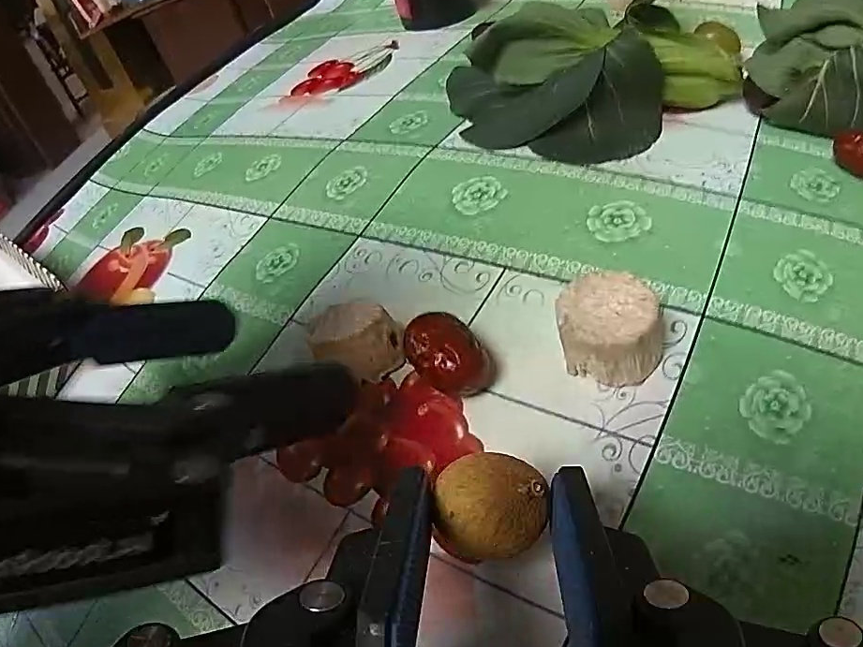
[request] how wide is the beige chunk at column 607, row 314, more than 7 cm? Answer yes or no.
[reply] No.
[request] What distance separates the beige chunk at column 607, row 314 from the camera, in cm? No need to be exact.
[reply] 15 cm.
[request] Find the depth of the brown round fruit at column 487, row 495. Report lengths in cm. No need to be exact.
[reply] 11 cm.
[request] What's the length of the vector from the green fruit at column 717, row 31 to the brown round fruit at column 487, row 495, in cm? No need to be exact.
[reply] 25 cm.
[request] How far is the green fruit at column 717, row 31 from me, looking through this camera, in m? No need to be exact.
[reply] 0.24 m.
